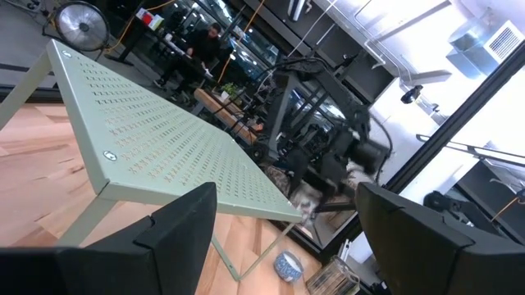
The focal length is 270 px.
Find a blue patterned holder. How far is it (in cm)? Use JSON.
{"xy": [287, 265], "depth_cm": 58.0}
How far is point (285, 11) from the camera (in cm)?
395.8
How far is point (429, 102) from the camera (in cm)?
385.0
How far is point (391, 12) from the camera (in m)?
3.519
